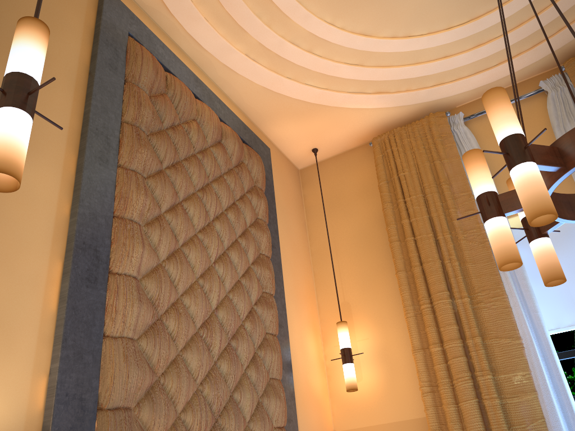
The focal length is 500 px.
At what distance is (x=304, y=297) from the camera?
4184 mm

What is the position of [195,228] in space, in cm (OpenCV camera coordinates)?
(-54, 2, 293)

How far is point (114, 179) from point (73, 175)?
0.69 ft

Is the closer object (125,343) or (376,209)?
(125,343)

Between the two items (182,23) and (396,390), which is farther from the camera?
(396,390)

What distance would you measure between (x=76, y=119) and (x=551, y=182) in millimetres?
2104

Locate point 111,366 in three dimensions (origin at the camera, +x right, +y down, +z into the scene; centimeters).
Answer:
(-72, 57, 203)

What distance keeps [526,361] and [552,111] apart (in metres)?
1.98

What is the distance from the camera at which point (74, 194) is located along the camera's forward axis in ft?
7.34

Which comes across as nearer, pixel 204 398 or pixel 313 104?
pixel 204 398

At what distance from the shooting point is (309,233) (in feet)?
15.5

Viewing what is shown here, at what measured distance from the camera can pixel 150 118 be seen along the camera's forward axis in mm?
2812

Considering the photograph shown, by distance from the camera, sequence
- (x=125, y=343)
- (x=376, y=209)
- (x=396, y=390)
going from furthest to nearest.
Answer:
(x=376, y=209) → (x=396, y=390) → (x=125, y=343)

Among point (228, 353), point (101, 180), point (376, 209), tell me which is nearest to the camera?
point (101, 180)

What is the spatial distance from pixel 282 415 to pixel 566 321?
7.09 feet

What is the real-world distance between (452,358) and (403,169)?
1621 millimetres

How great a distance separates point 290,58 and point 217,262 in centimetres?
173

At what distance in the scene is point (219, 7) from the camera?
3349 millimetres

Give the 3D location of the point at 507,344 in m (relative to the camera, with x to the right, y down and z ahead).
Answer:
(1.49, 0.81, 3.38)

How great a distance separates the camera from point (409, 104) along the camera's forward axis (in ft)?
14.3

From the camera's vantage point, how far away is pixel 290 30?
357 centimetres

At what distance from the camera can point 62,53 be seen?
249 cm

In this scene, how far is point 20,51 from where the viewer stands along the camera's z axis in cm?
132
